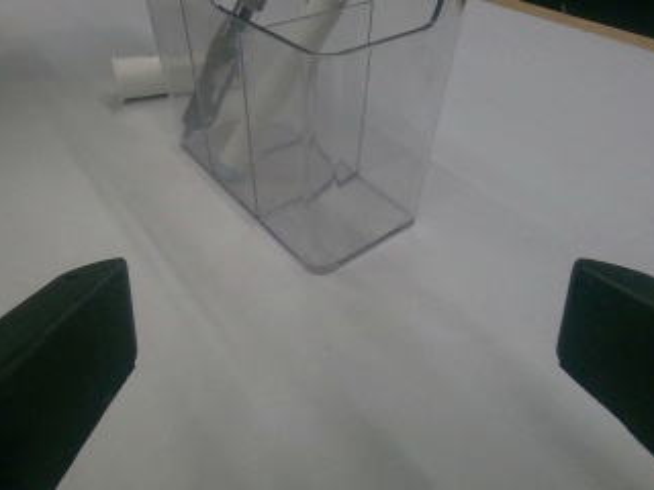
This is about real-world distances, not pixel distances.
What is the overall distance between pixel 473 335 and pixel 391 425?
47 millimetres

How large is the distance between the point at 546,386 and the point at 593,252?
7.7cm

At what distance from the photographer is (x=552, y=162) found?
0.245 m

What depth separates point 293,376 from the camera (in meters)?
0.145

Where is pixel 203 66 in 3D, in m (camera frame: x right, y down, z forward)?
(-0.049, -0.070, 0.170)

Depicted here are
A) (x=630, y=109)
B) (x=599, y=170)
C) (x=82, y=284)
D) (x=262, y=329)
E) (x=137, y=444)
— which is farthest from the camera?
(x=630, y=109)

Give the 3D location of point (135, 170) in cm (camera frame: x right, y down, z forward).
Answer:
(-9.9, -3.8, 22.2)

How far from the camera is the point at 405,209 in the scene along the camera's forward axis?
19.4 centimetres

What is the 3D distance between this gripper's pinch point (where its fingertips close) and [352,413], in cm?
5.2

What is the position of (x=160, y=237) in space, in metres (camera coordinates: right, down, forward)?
(-0.072, -0.003, 0.188)

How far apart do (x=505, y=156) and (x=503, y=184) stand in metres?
0.028

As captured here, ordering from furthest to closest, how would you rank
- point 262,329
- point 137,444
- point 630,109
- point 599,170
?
1. point 630,109
2. point 599,170
3. point 262,329
4. point 137,444

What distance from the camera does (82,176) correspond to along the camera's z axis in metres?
0.216

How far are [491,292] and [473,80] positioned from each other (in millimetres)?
195

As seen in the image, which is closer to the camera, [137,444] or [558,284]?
[137,444]

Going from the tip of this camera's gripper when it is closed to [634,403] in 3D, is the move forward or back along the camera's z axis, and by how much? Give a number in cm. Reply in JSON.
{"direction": "back", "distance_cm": 3.9}

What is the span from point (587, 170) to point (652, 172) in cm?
3.2

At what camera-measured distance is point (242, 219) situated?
0.200m

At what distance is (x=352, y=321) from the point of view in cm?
16.3

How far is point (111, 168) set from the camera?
0.732 ft

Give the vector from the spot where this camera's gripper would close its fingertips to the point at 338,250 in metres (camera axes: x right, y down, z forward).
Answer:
(0.003, -0.004, 0.065)

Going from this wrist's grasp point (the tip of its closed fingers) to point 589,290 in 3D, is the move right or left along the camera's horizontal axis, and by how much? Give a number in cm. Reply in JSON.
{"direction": "right", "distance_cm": 4.5}

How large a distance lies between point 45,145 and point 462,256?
8.83 inches

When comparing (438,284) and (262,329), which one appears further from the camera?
(438,284)

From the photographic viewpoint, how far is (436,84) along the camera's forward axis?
0.155 m

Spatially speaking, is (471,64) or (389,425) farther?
(471,64)

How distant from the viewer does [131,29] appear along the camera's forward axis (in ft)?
1.219
